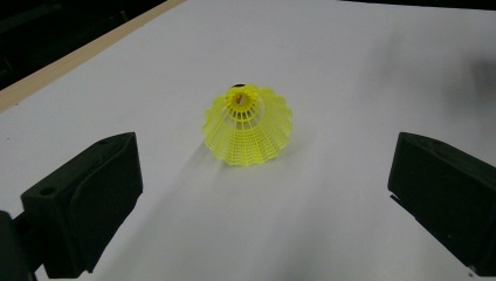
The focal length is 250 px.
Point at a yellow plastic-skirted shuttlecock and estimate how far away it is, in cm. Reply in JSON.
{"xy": [248, 125], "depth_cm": 22.2}
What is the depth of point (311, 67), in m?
0.28
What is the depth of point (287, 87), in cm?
26.2
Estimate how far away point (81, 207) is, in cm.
6.3
